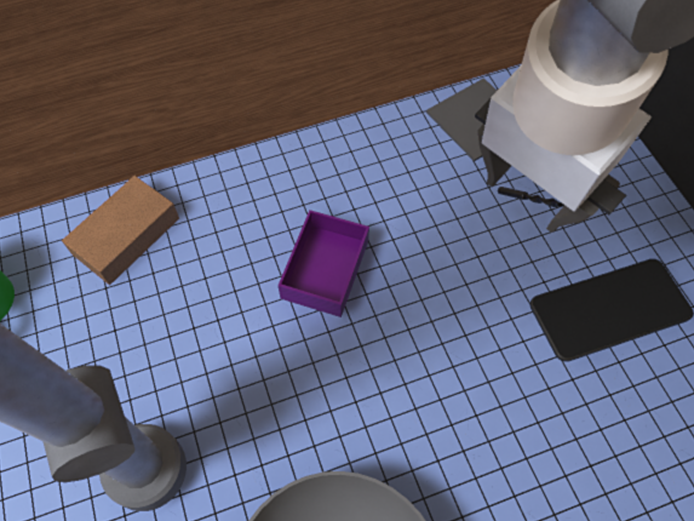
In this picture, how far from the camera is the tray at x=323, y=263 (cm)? 74.4 centimeters.
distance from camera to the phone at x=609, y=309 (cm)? 71.4 centimeters.
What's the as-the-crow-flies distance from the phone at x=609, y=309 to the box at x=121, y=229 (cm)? 54.3 centimeters.
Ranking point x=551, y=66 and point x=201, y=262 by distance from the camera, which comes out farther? Point x=201, y=262.
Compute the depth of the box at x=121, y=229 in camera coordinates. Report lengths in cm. 72.6 centimeters.
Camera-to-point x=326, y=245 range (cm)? 75.5 centimeters.
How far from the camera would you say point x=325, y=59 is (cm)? 211.3 centimeters.
